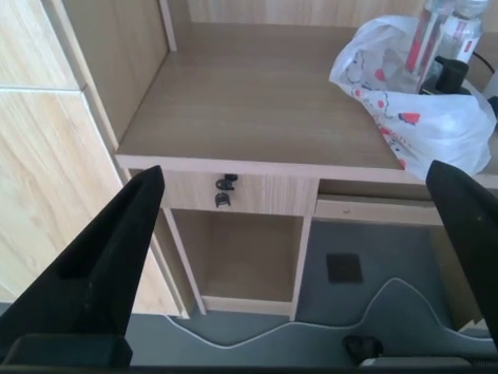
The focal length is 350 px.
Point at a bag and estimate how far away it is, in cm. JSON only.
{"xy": [436, 127], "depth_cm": 45.2}
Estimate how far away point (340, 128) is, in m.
0.569
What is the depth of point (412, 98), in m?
0.457
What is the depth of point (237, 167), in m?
0.525
